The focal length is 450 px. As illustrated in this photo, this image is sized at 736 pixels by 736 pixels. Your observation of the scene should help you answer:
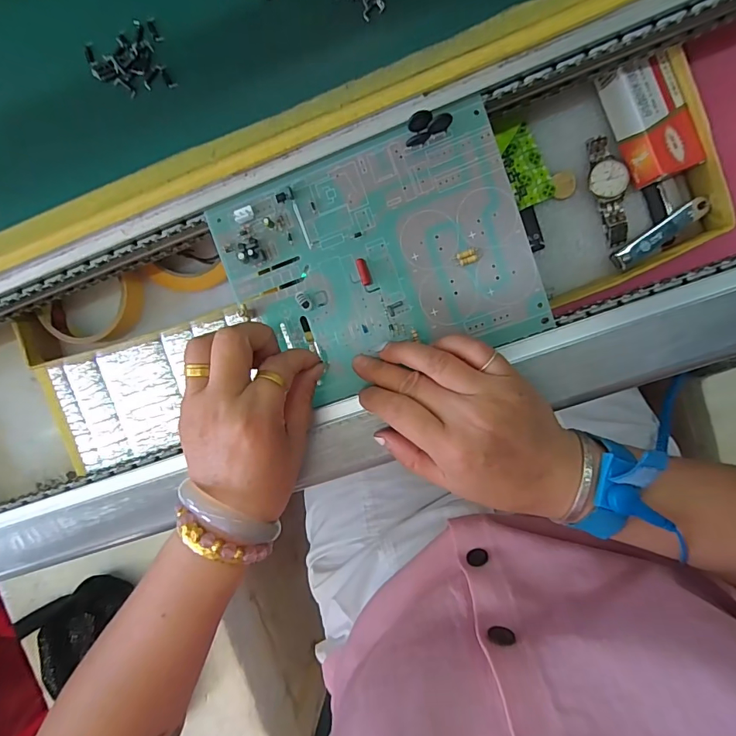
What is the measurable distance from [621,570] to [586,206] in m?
0.26

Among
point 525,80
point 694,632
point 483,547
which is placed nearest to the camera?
point 694,632

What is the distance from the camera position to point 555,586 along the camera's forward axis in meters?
0.29

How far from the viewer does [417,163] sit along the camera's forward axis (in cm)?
27.5

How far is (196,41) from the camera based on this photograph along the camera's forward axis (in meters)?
0.27

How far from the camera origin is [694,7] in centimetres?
25.2

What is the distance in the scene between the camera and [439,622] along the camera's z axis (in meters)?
0.28

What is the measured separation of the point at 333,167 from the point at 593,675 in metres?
0.31

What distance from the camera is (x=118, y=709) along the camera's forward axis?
0.26m

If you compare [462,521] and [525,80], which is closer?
[525,80]

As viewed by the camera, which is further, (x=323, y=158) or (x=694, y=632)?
(x=323, y=158)

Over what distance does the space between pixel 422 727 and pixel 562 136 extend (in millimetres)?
389

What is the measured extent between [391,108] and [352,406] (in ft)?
0.60

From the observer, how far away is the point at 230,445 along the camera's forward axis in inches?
9.15

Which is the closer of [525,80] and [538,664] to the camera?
[538,664]

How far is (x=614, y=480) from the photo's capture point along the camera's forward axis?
0.25 metres

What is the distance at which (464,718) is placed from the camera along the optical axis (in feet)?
0.73

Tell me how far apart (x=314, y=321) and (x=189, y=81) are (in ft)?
0.54

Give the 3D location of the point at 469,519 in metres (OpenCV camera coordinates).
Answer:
(0.076, 0.112, 0.331)

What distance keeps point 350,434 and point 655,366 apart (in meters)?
0.19

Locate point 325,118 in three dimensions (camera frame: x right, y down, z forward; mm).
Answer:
(-25, -149, 266)

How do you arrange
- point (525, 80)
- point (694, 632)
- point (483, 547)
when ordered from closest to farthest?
point (694, 632), point (525, 80), point (483, 547)

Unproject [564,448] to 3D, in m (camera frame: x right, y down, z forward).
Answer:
(0.113, 0.047, 0.257)
